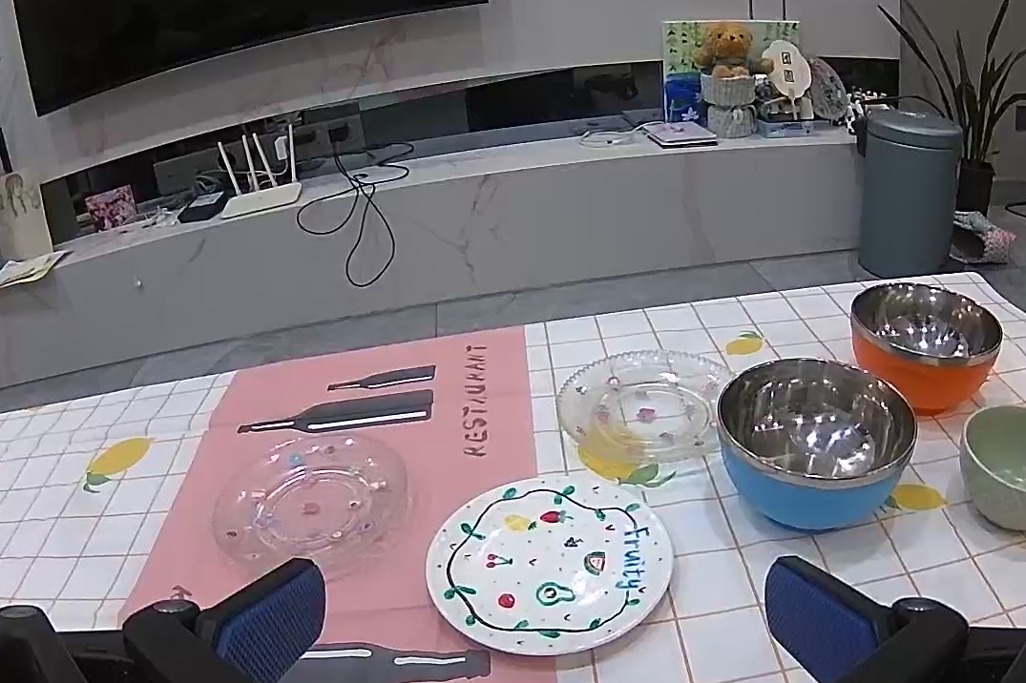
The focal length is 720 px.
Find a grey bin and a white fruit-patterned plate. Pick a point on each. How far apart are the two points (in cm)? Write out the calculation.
Grey bin: at (910, 148), depth: about 143.0 cm
White fruit-patterned plate: at (554, 561), depth: about 43.1 cm
Difference in the image plane: about 108.1 cm
Depth difference = 143.0 - 43.1 = 99.9 cm
Straight-line distance = sqrt(difference in the image plane^2 + depth difference^2) = sqrt(108.1^2 + 99.9^2) = 147.2 cm
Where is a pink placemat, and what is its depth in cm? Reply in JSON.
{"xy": [474, 441], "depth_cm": 54.9}
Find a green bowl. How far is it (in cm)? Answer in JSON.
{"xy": [1020, 453], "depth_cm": 42.5}
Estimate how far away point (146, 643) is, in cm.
7.9
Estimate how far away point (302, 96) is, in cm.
164.8
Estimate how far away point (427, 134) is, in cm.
179.4
